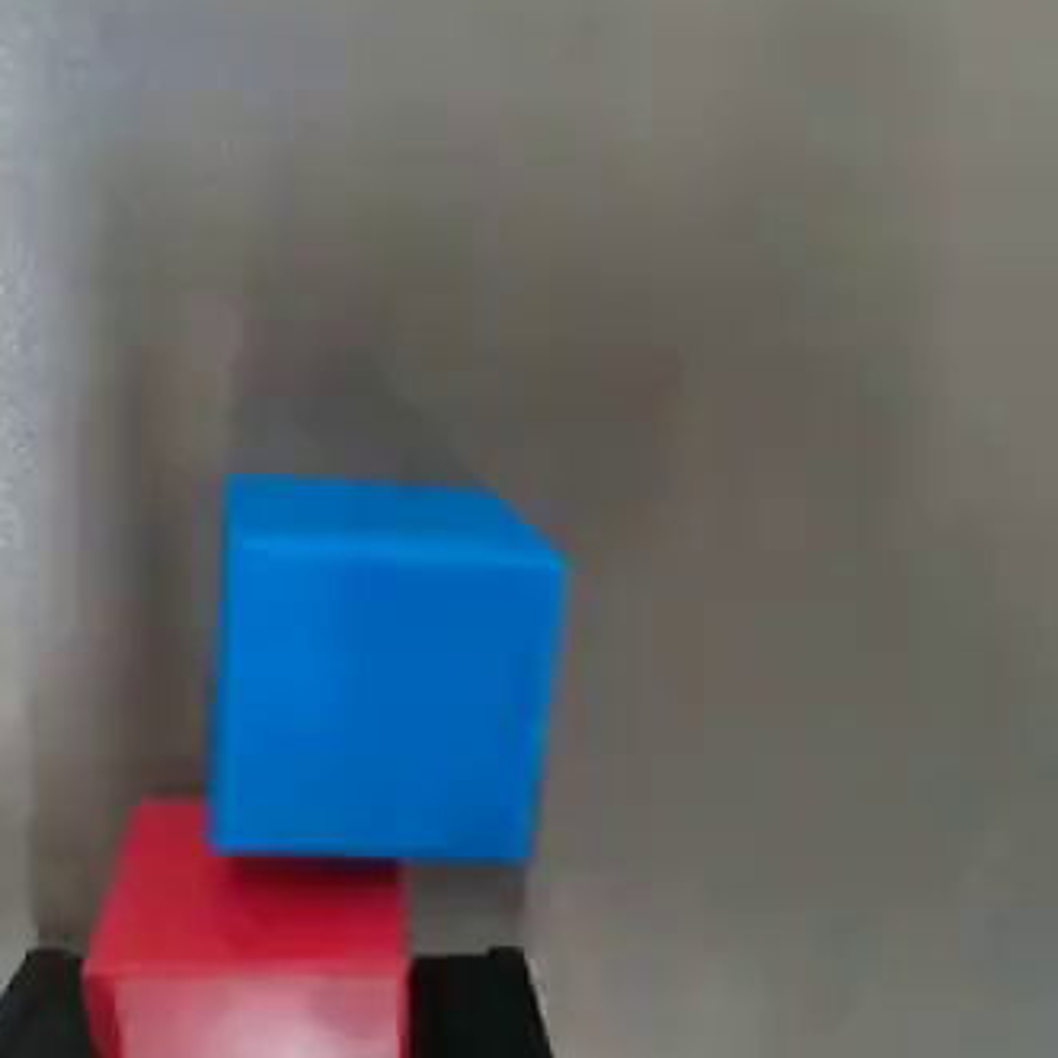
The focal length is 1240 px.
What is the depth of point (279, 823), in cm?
13.0
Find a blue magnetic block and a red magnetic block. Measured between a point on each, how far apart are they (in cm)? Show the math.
Blue magnetic block: pixel (378, 672), depth ≈ 12.6 cm
Red magnetic block: pixel (254, 1040), depth ≈ 12.3 cm
Gap in the image plane ≈ 3.9 cm
Depth gap = 12.6 - 12.3 = 0.3 cm
Total distance = sqrt(gap in the image plane^2 + depth gap^2) = sqrt(3.9^2 + 0.3^2) = 3.9 cm
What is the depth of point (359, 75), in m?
0.142
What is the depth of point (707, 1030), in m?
0.184
